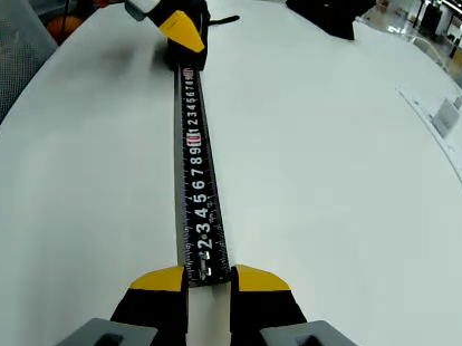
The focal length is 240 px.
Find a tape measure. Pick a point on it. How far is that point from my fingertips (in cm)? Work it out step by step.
Where the fingertips would meet: pixel (217, 258), depth ≈ 12.5 cm
Tape measure: pixel (205, 262), depth ≈ 11.3 cm
Ahead = object depth - fingertip depth = 11.3 - 12.5 = -1.2 cm
Right of the fingertips ≈ -0.6 cm
Down from the fingertips ≈ -0.4 cm
Straight-line distance = sqrt(ahead^2 + right^2 + down^2) = sqrt((-1.2)^2 + (-0.6)^2 + (-0.4)^2) = 1.4 cm
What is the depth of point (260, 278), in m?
0.089
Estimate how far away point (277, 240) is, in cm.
14.3
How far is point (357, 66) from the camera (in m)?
0.334
